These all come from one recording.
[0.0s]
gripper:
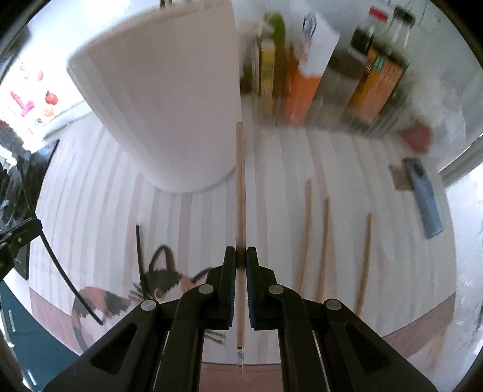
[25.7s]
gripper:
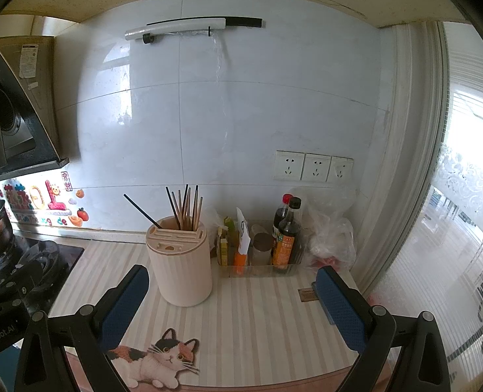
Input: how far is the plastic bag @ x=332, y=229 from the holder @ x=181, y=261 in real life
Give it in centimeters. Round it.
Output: 42 cm
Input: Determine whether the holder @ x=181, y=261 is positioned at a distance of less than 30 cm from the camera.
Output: Nope
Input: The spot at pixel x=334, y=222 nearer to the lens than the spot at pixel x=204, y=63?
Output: Nope
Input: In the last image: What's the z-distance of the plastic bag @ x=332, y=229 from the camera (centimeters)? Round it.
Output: 54 cm
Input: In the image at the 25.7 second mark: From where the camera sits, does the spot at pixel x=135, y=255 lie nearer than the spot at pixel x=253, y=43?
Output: Nope
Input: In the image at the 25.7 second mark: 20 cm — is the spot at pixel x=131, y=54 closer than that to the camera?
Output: Nope
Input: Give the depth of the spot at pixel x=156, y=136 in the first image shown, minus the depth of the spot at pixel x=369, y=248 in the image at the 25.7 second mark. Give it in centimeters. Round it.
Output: -44 cm
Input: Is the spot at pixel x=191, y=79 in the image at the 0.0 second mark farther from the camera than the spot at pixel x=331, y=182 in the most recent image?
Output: Nope
